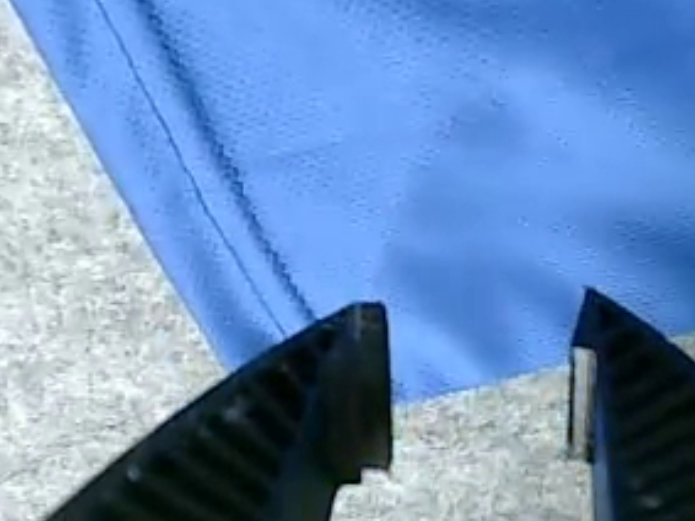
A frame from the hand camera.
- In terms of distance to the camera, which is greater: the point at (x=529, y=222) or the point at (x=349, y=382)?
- The point at (x=529, y=222).
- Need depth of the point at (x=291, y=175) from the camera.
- 199 mm.
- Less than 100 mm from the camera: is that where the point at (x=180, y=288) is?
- Nope.
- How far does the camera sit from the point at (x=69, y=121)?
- 195 mm.
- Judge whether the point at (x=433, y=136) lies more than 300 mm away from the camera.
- Nope.
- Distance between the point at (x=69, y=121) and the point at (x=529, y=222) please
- 83 mm.
